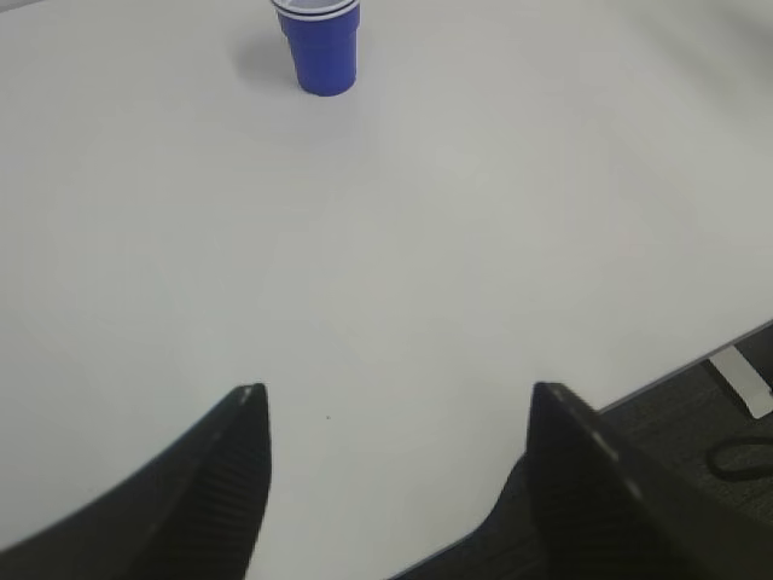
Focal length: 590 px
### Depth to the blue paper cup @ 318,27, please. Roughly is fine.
Approximately 30cm.

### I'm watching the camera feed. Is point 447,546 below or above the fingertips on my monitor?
Below.

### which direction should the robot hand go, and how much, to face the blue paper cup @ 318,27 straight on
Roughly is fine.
Left by 4cm / up by 8cm.

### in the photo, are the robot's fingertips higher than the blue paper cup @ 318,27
No.

